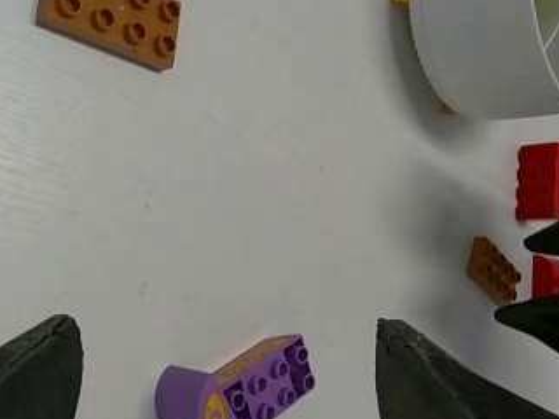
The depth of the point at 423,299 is 0.48 meters.
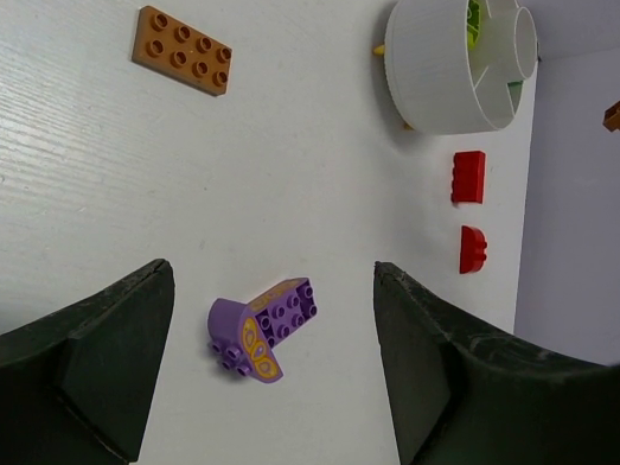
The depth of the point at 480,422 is 0.07 meters.
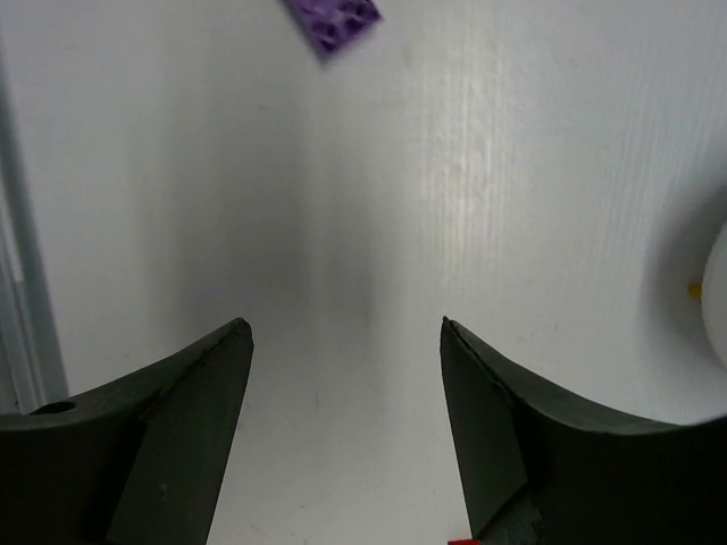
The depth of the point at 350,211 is 0.24 meters.
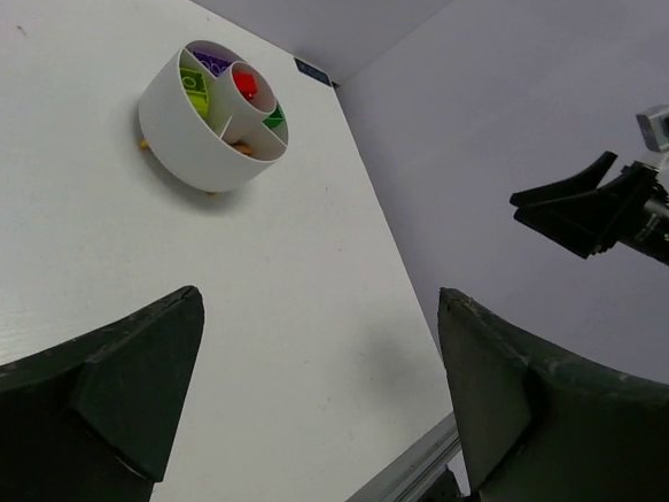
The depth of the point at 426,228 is 0.87 meters.
